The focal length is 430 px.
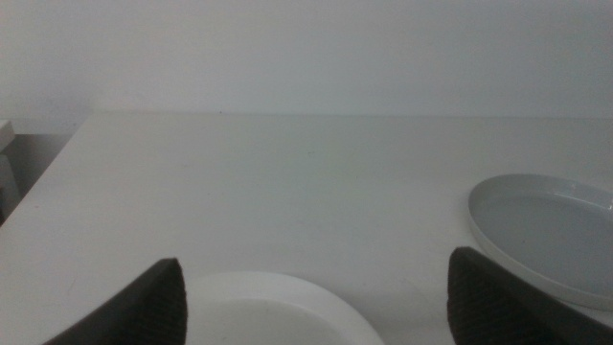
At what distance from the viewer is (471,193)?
0.441 metres

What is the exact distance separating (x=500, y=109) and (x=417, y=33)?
187 mm

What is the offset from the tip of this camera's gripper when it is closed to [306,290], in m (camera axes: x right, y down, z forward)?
(-0.007, 0.055, 0.193)

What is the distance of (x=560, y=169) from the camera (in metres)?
0.538

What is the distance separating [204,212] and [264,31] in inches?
11.47

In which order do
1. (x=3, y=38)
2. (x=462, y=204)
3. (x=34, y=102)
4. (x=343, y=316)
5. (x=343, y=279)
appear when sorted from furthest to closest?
1. (x=34, y=102)
2. (x=3, y=38)
3. (x=462, y=204)
4. (x=343, y=279)
5. (x=343, y=316)

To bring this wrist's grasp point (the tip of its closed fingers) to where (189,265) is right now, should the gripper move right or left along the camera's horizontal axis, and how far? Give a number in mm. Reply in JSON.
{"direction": "left", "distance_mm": 103}

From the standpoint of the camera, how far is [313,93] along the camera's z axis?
64.1cm

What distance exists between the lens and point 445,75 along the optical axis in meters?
0.645

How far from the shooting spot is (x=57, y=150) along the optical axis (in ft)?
2.131

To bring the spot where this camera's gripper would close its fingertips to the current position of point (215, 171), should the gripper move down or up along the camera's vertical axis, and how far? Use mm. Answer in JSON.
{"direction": "up", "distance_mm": 33}

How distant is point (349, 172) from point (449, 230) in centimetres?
14.0

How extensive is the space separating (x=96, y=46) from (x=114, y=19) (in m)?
0.046

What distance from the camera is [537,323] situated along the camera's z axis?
0.256 feet

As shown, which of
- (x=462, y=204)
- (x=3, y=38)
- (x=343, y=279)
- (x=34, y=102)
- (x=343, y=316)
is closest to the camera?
(x=343, y=316)

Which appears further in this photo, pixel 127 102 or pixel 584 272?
pixel 127 102

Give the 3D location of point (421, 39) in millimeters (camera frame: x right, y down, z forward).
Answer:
(157, -192, 617)

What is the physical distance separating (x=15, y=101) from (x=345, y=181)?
0.481 m

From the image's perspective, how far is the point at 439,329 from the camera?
0.307 metres

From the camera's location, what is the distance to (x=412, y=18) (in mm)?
602

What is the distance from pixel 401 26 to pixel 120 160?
0.409 meters

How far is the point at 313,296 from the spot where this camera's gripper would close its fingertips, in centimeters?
19.8

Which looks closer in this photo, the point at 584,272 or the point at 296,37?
the point at 584,272

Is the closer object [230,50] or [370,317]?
[370,317]

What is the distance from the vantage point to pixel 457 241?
0.397 meters

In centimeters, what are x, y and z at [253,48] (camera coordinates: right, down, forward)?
(-8.0, -17.5, 60.3)

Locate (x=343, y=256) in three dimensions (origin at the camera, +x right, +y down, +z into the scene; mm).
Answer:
(28, 70, 372)
